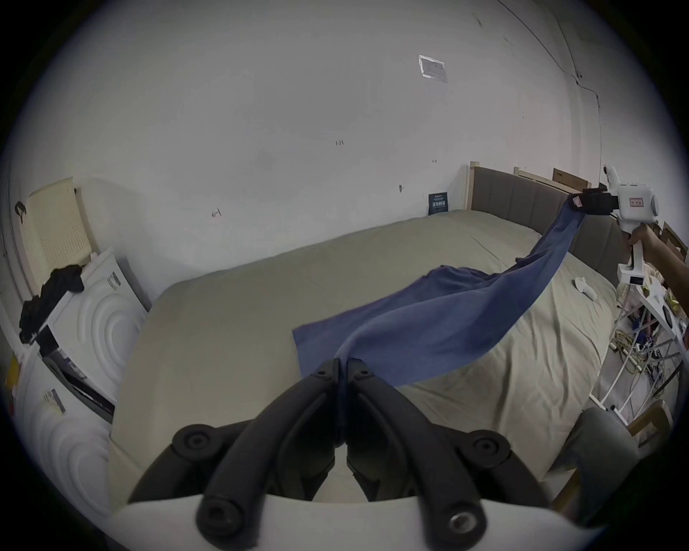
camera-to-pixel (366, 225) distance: 111 cm.
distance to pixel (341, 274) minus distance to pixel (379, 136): -16 cm.
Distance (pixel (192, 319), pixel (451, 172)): 161 cm.
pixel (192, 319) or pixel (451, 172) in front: Pixel (192, 319).
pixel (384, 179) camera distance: 101 cm.
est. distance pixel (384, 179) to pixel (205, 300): 104 cm.
